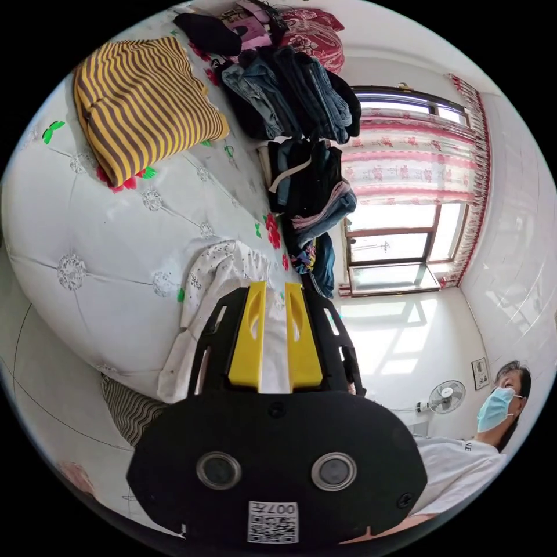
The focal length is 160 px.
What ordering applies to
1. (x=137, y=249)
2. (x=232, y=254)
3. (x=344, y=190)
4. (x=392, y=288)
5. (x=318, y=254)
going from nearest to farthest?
(x=137, y=249) → (x=232, y=254) → (x=344, y=190) → (x=318, y=254) → (x=392, y=288)

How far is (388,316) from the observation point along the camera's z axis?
2445mm

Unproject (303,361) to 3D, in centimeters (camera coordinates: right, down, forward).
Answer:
(1.1, 3.5, 6.8)

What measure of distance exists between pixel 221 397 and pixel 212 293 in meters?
0.30

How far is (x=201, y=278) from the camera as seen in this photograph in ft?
0.99

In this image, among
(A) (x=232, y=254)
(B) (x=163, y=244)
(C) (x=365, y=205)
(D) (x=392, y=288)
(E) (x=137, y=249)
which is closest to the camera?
(E) (x=137, y=249)

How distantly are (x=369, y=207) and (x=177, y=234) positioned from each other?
8.710 feet

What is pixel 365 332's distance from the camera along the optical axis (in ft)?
8.02

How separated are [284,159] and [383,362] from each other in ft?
8.92

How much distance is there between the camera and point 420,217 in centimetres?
196.7

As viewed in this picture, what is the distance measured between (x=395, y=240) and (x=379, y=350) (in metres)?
1.91

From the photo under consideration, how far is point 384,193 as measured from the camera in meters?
1.70

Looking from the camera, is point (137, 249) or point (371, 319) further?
point (371, 319)

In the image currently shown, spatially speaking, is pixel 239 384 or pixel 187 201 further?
pixel 187 201

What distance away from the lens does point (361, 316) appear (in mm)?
2648

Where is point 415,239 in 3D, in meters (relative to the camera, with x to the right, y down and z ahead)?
(2.451, -0.806, 2.296)

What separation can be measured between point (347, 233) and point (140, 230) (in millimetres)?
2780

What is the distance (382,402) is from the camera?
64.46 inches

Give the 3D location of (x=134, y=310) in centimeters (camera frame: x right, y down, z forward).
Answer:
(-19.6, 3.5, 16.5)

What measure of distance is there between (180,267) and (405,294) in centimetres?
308.4

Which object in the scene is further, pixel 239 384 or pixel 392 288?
pixel 392 288

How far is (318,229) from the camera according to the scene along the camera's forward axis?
0.74 m

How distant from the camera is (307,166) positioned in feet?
1.86
